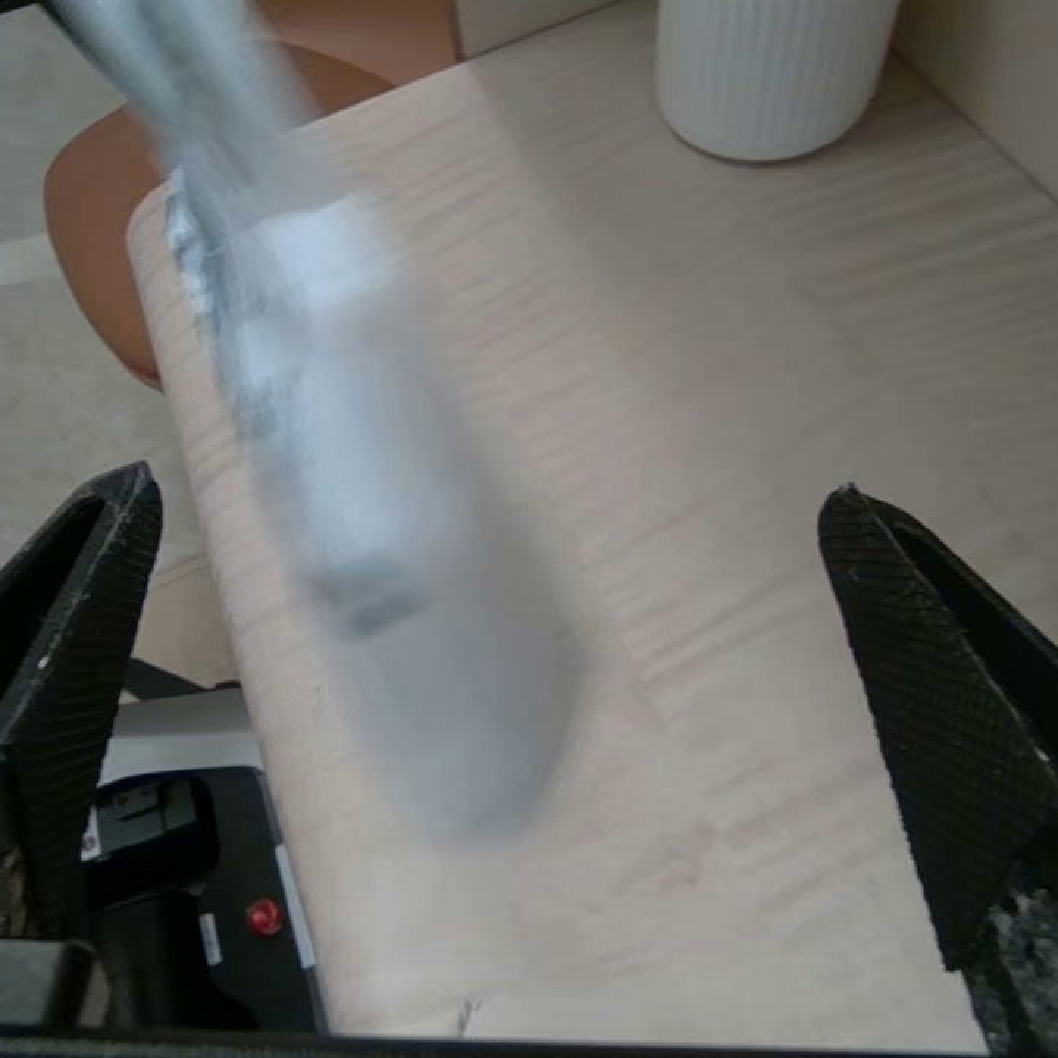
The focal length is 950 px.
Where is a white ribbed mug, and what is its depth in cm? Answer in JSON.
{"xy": [766, 60], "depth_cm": 36.0}
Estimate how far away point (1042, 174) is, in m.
0.36
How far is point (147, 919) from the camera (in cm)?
89.2
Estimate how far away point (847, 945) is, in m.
0.25
